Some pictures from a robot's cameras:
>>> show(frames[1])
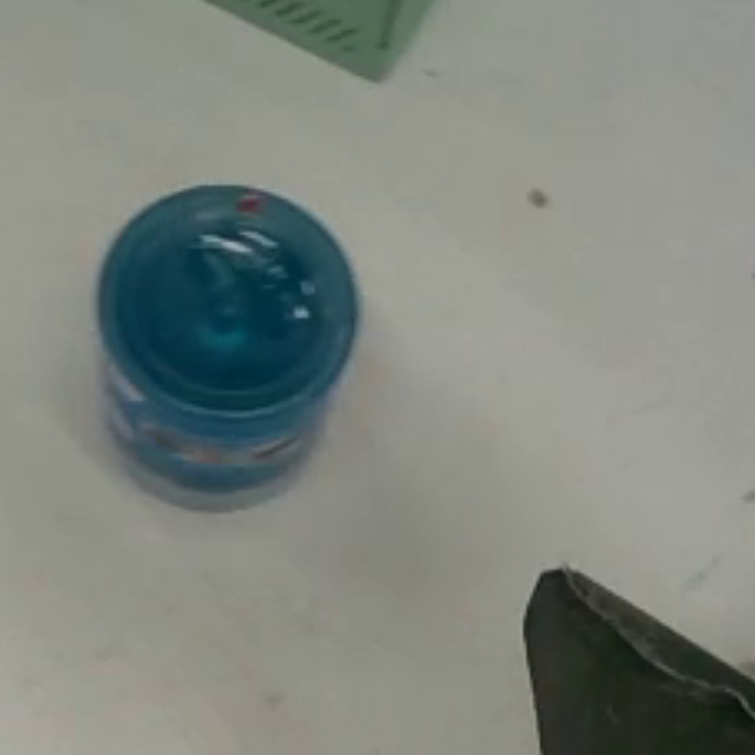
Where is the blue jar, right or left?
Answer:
Left
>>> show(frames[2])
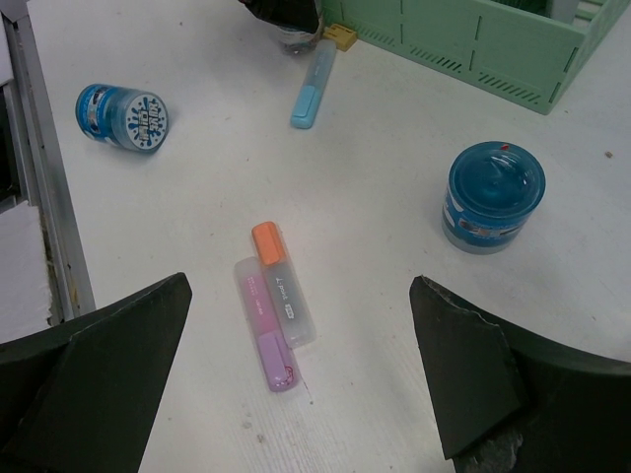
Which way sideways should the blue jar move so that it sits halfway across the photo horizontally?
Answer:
Left
